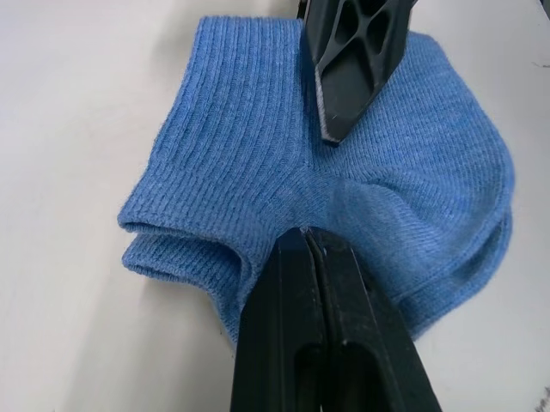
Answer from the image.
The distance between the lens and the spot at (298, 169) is 100 millimeters.
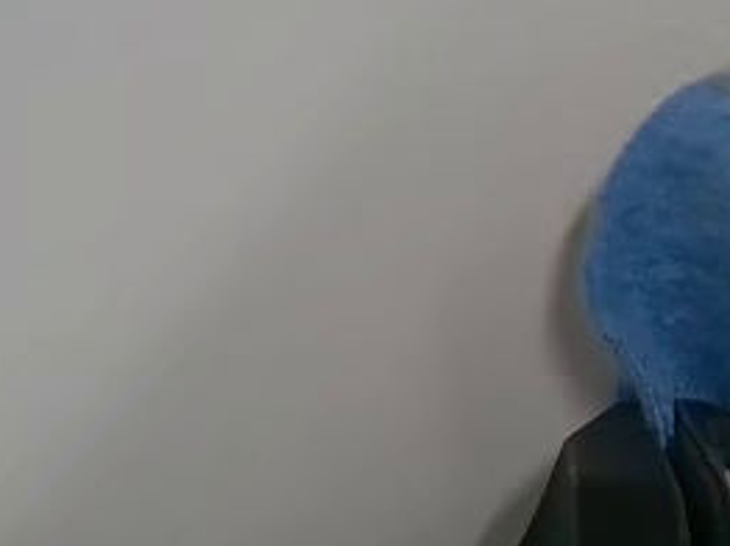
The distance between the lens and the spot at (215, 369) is 110 millimeters.
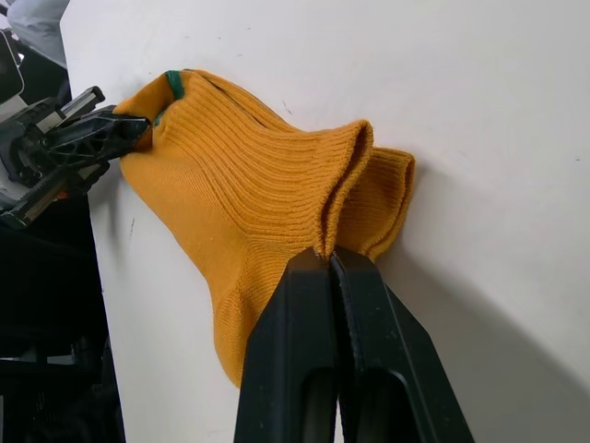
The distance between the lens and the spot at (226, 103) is 181 millimeters.
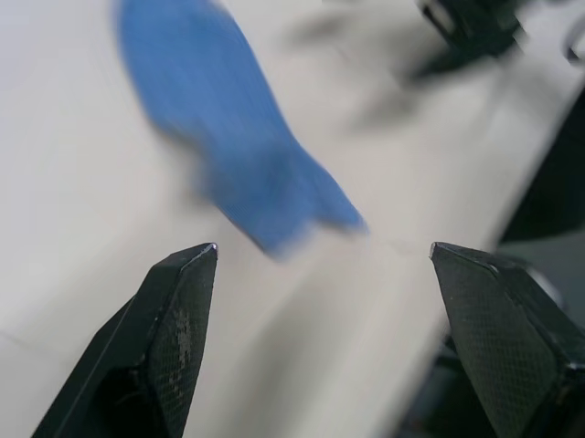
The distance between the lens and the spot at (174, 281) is 72 millimeters.
